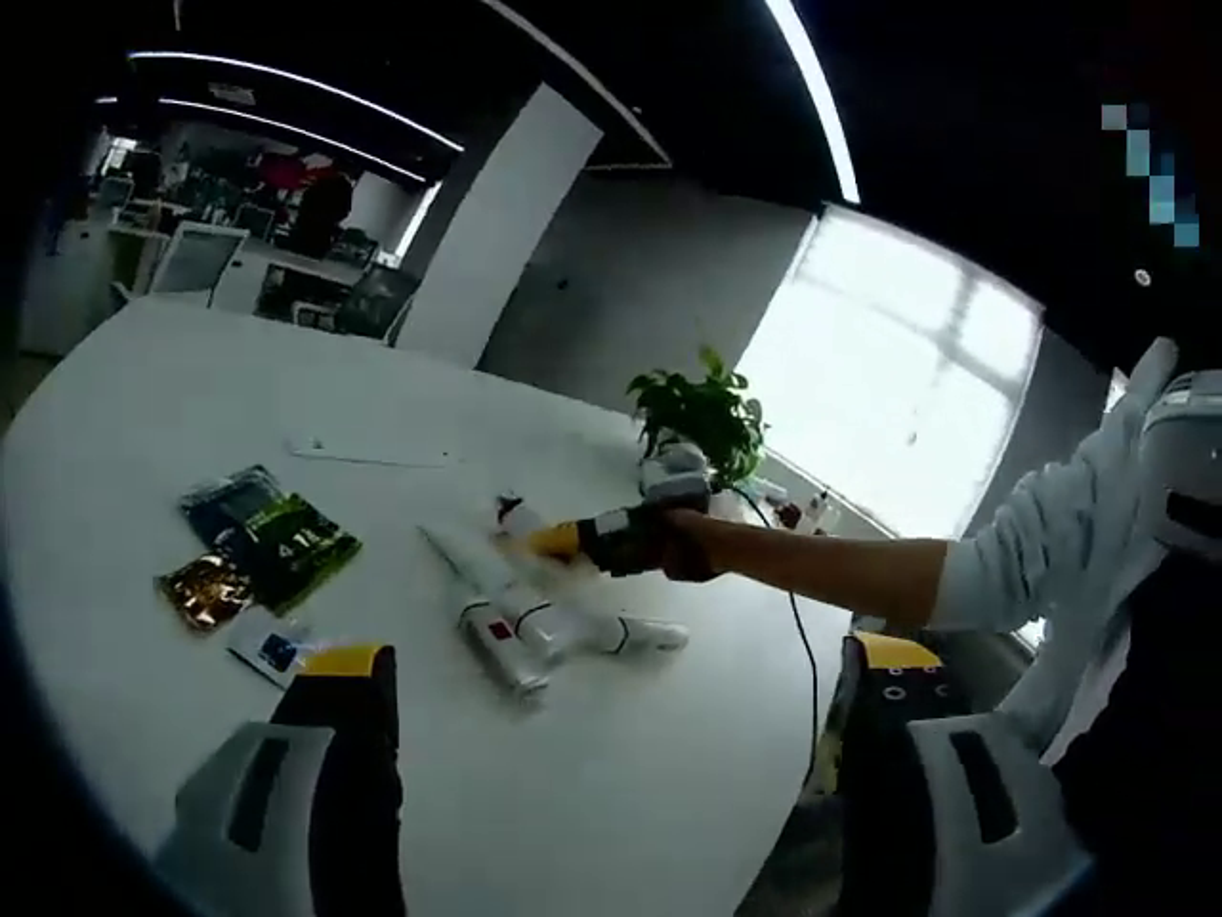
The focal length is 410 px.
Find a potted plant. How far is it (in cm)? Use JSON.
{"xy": [707, 411], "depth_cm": 100.4}
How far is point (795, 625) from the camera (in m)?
0.60
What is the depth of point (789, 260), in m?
2.35
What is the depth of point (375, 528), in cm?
33.5
